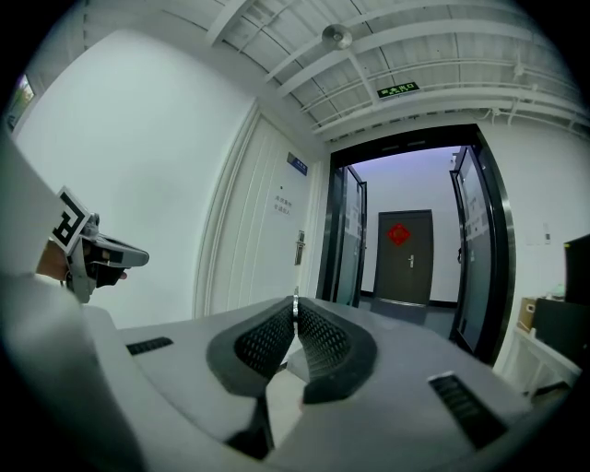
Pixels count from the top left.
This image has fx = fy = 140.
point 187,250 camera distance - 62.2 centimeters.
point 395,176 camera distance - 343.4 centimeters.
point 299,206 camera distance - 135.6 centimeters.
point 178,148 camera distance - 54.7 centimeters.
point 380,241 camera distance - 348.2 centimeters.
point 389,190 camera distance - 351.2 centimeters.
